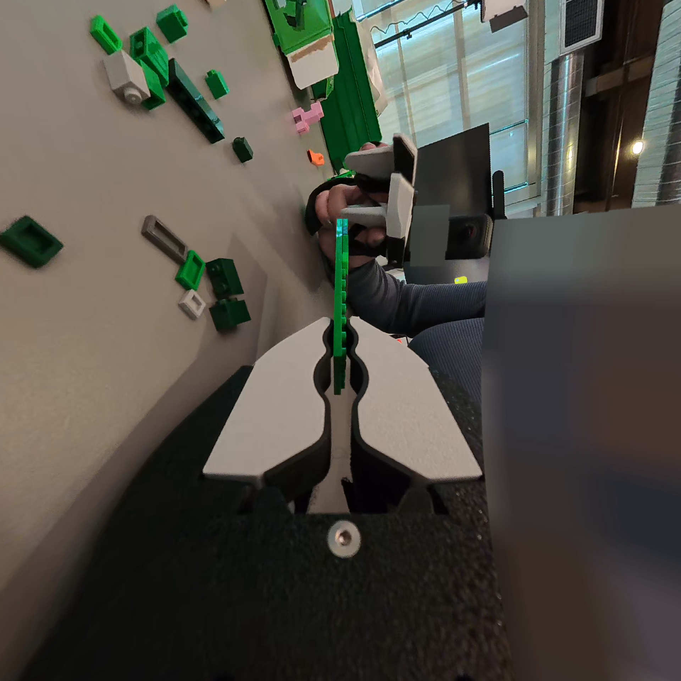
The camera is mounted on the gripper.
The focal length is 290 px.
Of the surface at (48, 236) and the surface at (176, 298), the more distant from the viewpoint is the surface at (176, 298).
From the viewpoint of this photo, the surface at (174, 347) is 9 centimetres away.
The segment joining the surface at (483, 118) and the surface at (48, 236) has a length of 490 centimetres.
